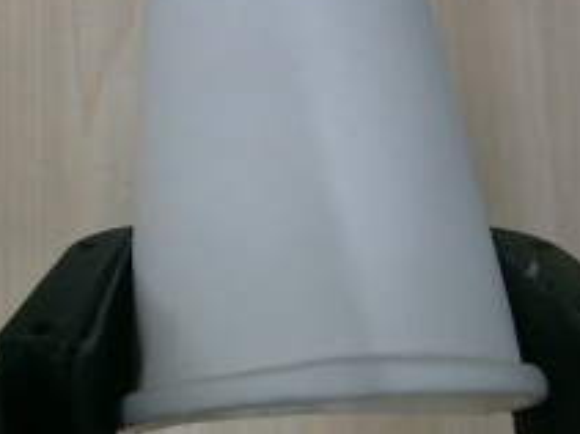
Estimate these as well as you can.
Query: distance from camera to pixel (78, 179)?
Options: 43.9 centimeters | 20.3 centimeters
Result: 20.3 centimeters
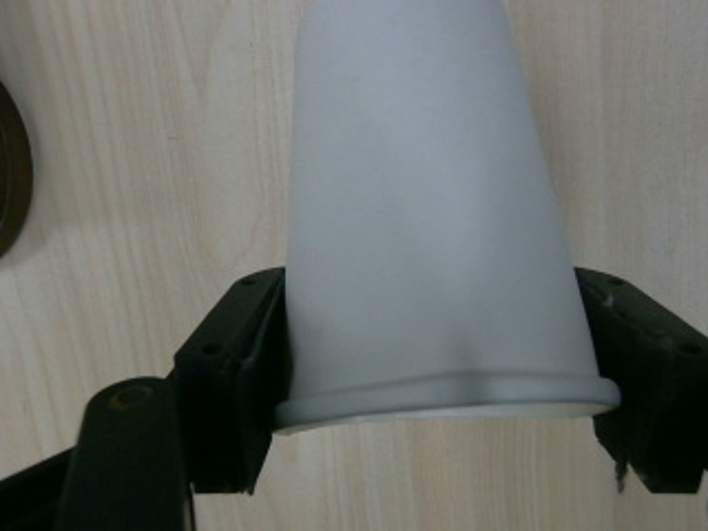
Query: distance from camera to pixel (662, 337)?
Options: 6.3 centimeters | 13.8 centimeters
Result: 6.3 centimeters
